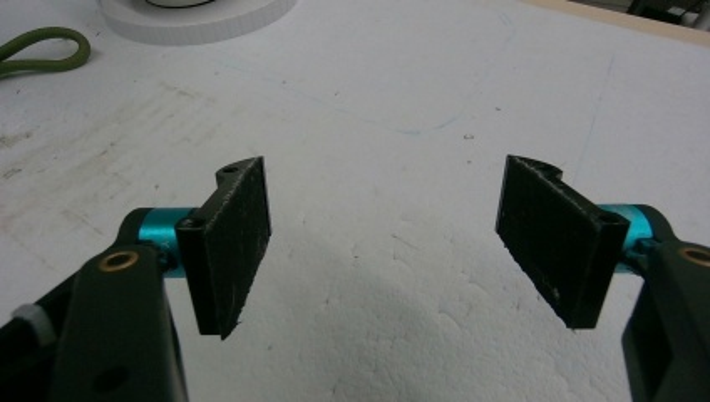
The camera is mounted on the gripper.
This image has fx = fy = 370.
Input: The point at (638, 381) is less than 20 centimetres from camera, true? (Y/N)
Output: Y
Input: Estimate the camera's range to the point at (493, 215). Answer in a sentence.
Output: The photo places the point at (493, 215) at a depth of 17.5 centimetres.
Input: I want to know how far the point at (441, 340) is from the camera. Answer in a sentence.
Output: The z-distance from the camera to the point at (441, 340) is 14.0 centimetres.
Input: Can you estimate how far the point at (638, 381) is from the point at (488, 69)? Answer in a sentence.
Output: The vector from the point at (488, 69) to the point at (638, 381) has a length of 22.2 centimetres.
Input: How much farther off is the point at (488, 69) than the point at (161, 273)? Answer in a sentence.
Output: The point at (488, 69) is farther from the camera than the point at (161, 273) by 18.2 centimetres.
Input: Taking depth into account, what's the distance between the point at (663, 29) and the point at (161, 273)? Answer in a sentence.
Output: Going straight from the point at (663, 29) to the point at (161, 273) covers 37.4 centimetres.
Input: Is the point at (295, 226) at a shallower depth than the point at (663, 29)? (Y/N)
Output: Y
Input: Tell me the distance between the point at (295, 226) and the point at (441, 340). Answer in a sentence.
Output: The vector from the point at (295, 226) to the point at (441, 340) has a length of 8.1 centimetres.
